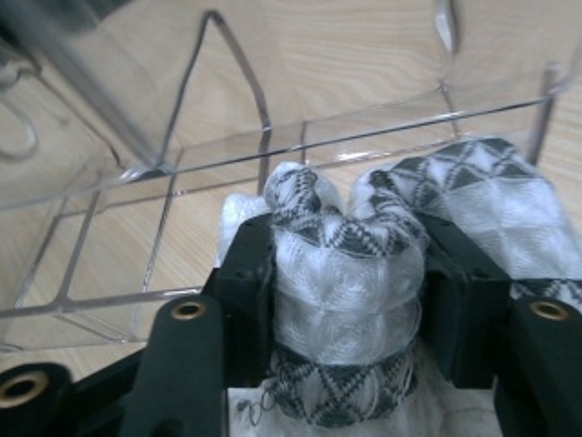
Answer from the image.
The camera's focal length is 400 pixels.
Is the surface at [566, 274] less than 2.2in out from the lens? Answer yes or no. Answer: no
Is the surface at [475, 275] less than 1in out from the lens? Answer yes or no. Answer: no
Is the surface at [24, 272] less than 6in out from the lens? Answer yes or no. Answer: no
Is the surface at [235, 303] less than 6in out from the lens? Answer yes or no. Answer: yes
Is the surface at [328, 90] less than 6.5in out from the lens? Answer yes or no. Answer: no
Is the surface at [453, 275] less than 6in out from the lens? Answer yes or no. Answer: yes
